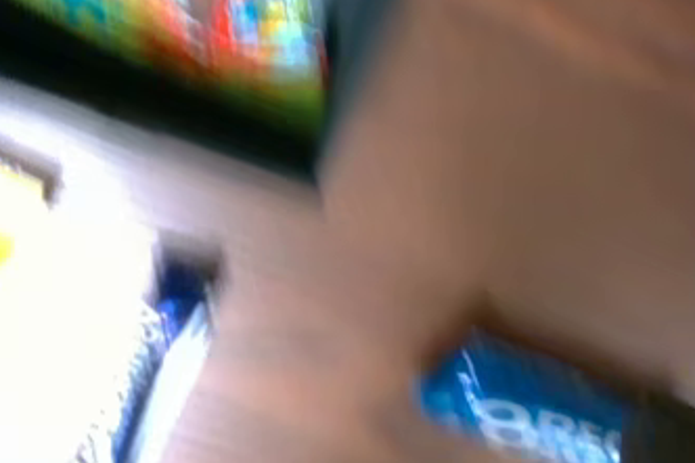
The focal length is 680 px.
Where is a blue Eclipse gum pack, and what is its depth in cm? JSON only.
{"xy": [507, 397], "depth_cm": 33.0}
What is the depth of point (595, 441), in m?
0.336
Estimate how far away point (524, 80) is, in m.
0.321
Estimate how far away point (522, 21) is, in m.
0.313
